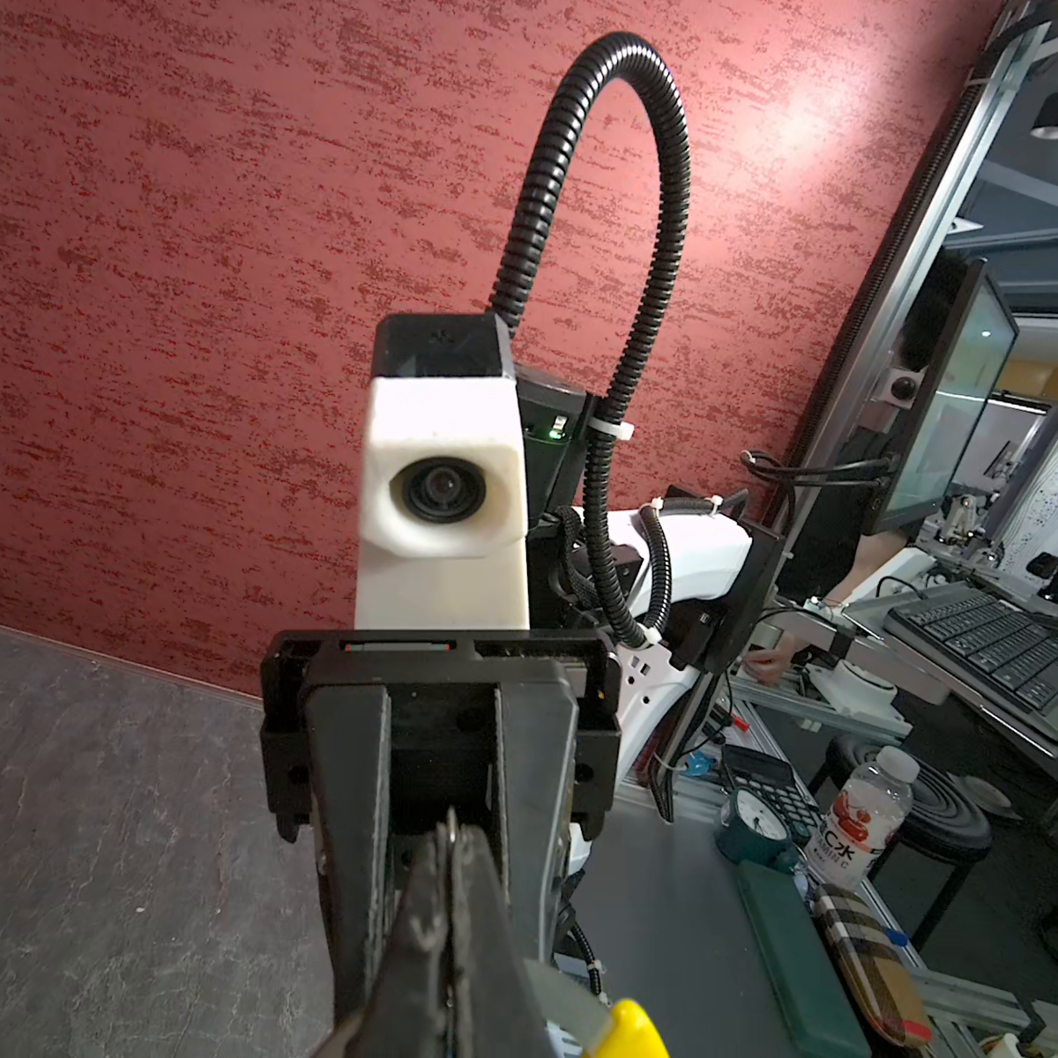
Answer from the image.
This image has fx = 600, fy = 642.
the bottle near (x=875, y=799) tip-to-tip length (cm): 18.0
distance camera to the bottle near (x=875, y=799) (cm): 71.8
